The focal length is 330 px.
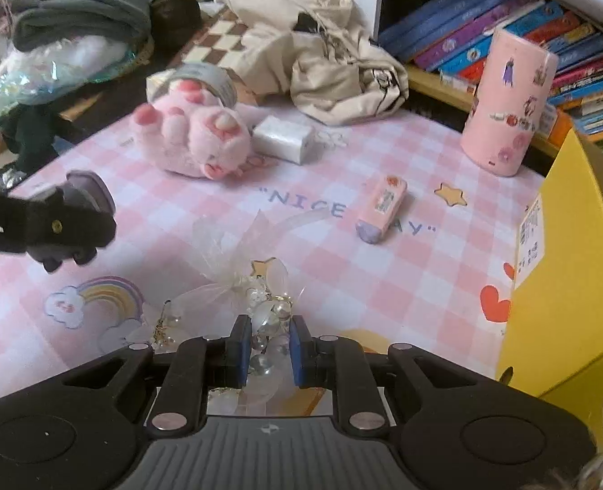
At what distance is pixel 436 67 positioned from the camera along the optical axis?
44.0cm

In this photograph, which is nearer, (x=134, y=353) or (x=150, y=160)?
(x=134, y=353)

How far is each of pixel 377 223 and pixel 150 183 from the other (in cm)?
20.3

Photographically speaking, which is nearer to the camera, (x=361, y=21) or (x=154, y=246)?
(x=154, y=246)

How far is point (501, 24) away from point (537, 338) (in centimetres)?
43.2

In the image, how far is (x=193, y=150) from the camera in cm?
25.8

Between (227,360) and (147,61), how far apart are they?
1.629 ft

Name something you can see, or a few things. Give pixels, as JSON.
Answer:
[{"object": "clear beaded pouch", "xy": [251, 290]}, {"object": "yellow box", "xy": [567, 259]}]

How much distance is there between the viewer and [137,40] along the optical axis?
381mm

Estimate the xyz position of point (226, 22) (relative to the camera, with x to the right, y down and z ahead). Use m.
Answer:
(-0.101, -0.325, 0.403)

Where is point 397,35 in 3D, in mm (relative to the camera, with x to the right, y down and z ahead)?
(158, -324, 438)

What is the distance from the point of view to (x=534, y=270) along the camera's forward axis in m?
0.205

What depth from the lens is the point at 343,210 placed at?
279 millimetres

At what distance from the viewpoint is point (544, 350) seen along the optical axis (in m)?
0.138

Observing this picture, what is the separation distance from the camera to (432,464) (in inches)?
1.76

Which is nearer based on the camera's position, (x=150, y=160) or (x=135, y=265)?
(x=135, y=265)

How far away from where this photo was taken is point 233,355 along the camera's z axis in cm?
8.8

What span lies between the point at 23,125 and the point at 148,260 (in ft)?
1.155
